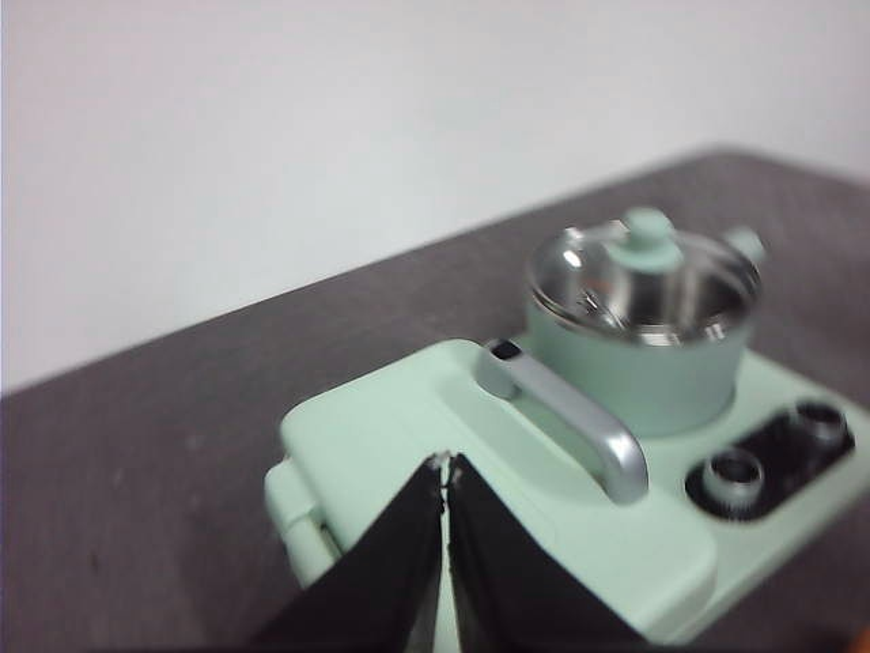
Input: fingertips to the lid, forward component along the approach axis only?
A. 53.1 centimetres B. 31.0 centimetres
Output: B
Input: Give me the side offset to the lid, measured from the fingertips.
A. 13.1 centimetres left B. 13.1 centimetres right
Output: B
